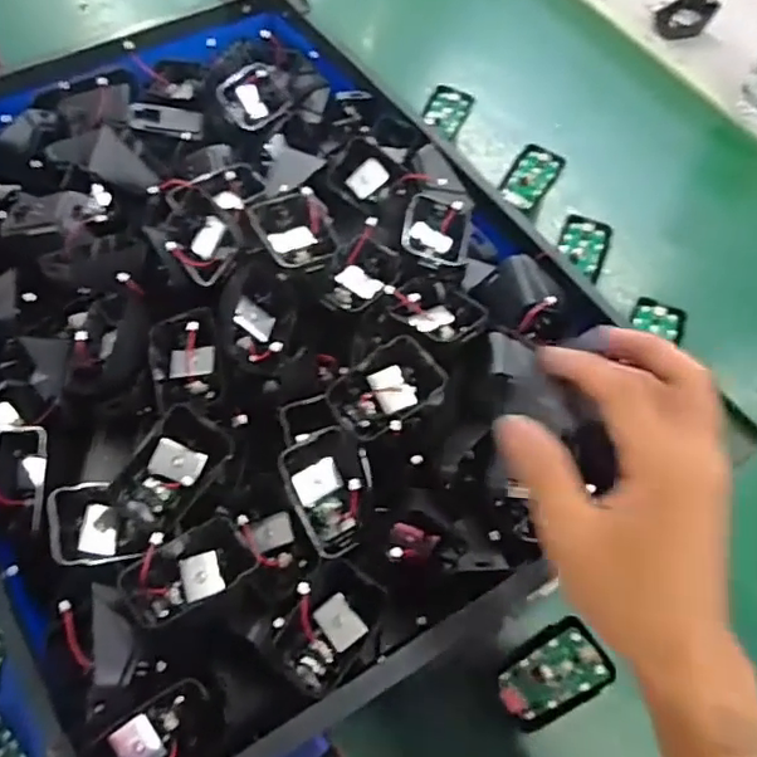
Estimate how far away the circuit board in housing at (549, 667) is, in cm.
41.8
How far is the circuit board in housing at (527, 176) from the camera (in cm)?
67.0
